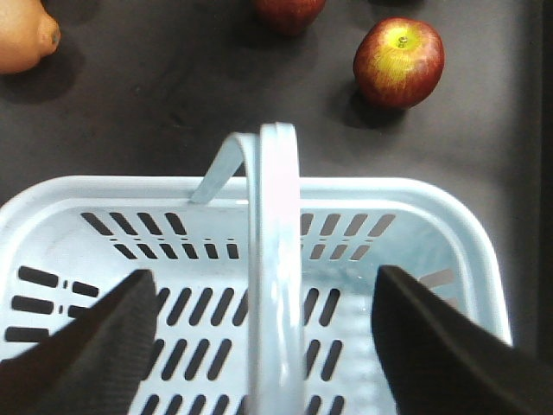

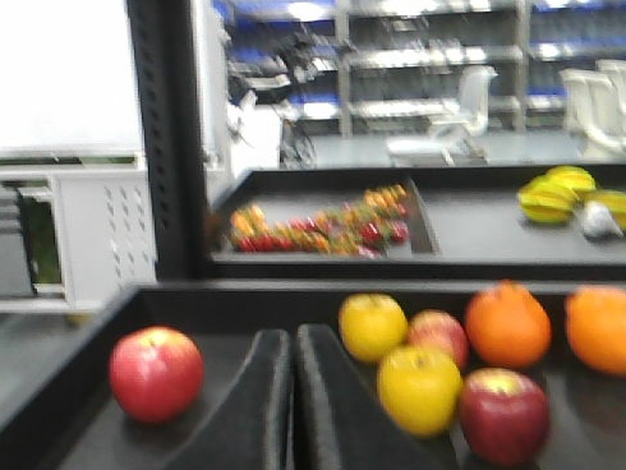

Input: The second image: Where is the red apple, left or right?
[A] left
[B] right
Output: A
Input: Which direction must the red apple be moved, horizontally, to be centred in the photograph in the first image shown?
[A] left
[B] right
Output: A
